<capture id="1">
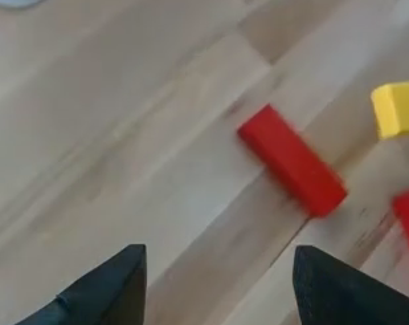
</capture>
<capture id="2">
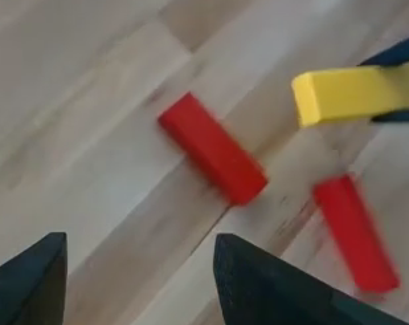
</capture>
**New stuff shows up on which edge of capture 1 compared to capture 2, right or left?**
left

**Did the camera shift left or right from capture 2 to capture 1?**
left

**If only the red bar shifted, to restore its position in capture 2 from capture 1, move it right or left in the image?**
left

